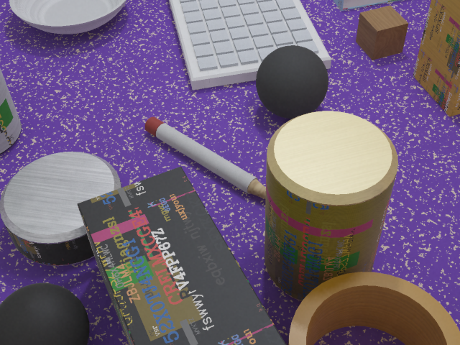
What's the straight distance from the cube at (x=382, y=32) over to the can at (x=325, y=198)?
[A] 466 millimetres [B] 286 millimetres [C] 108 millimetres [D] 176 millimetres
B
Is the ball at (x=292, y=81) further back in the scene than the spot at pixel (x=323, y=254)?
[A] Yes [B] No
A
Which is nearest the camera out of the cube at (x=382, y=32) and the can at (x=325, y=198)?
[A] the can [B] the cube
A
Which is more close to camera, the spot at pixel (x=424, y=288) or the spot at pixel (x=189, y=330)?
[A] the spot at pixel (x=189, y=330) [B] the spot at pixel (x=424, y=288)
A
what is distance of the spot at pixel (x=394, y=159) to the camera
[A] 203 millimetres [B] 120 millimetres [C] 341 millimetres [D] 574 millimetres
C
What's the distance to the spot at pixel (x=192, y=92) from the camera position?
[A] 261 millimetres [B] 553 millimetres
B
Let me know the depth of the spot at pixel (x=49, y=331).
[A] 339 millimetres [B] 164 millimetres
A
